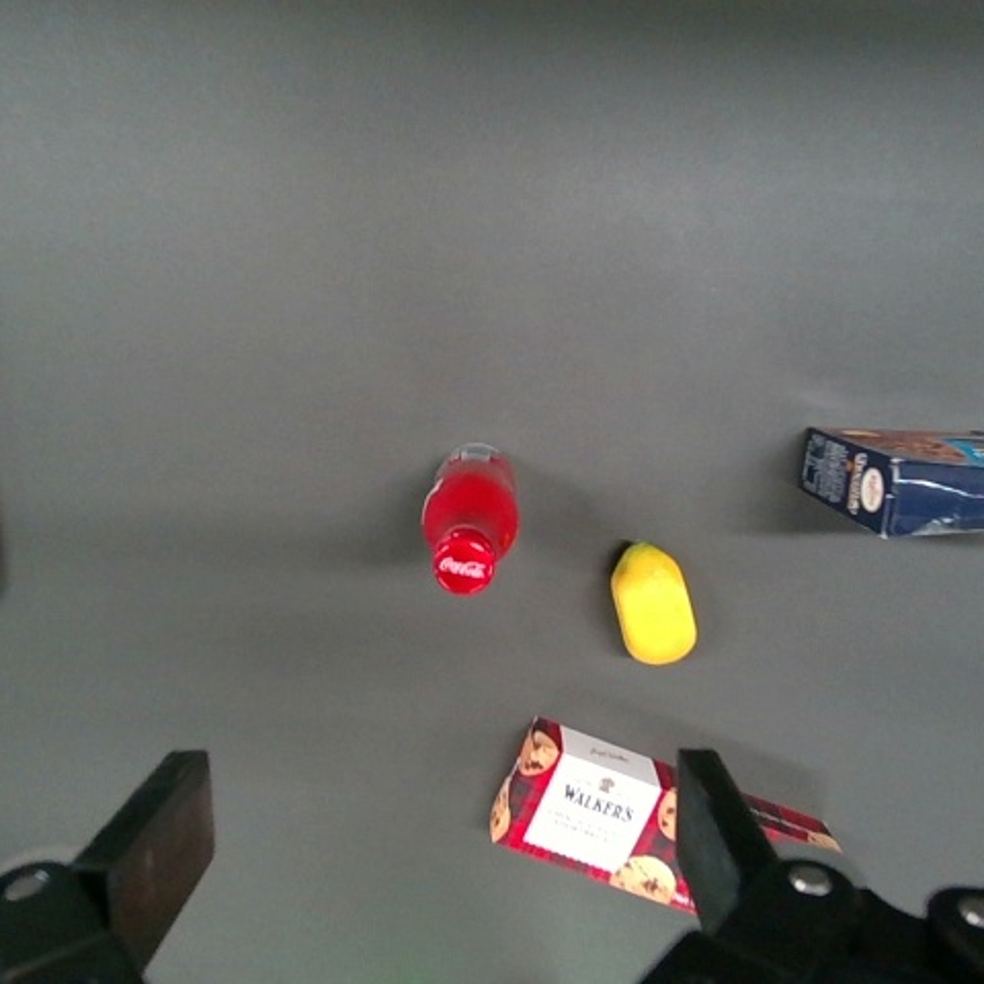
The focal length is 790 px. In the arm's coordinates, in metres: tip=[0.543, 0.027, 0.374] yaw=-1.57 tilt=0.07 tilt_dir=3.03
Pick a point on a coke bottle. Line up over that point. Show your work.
Coke bottle: at (468, 513)
Spot straight below the gripper: (471, 500)
Offset right in the picture ≈ -0.002 m
Offset up in the picture ≈ -0.004 m
Picture right, in the arm's axes = (cos(yaw), sin(yaw)) = (cos(-1.57), sin(-1.57)) = (0.001, -1.000)
Picture up, in the arm's axes = (-sin(yaw), cos(yaw)) = (1.000, 0.001)
Move = offset right × picture right + offset up × picture up = -0.002 × (0.001, -1.000) + (-0.004) × (1.000, 0.001) = (-0.004, 0.002) m
Goal = tip + move = (0.543, 0.027) + (-0.004, 0.002) = (0.539, 0.029) m
Distance to move = √((-0.004)² + 0.002²) = 0.004 m
Lined up already (within 0.02 m)? 0.004 < 0.02, so yes
